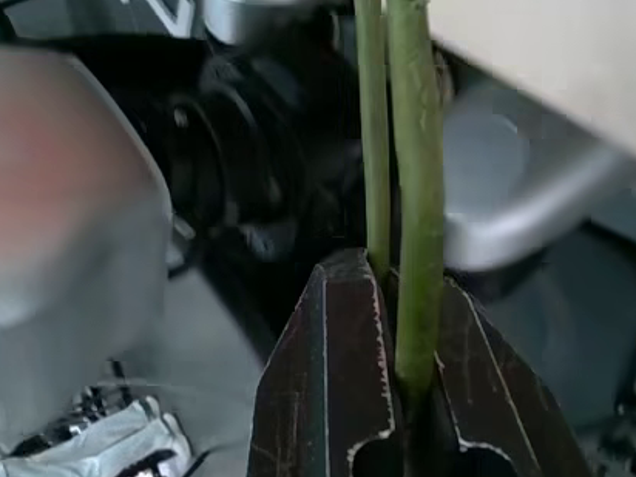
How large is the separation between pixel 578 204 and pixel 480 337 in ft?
0.853

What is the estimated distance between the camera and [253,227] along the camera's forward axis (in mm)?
343

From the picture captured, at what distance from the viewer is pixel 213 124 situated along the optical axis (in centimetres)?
31.2

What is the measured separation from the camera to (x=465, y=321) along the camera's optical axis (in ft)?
0.233

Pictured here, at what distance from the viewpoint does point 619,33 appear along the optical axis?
0.427ft

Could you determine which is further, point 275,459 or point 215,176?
point 215,176

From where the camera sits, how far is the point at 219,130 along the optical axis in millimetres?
311

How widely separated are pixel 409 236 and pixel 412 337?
0.035 feet

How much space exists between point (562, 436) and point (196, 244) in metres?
0.275

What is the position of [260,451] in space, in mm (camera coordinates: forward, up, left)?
(59, -21, 6)

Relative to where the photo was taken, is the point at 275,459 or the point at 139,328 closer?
the point at 275,459

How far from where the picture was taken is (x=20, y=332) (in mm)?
222

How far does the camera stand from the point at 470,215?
0.988 feet

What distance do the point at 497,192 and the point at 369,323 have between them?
24.5 cm

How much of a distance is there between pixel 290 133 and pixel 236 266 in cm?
8.0

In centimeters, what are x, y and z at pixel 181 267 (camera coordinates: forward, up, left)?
(31.4, -1.5, 7.0)

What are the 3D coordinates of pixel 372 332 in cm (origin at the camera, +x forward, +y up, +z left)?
(6.8, -1.1, -0.6)

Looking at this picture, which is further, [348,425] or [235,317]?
[235,317]

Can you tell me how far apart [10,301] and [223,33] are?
0.271 m

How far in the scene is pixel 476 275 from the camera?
326 millimetres

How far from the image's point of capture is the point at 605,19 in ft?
0.433
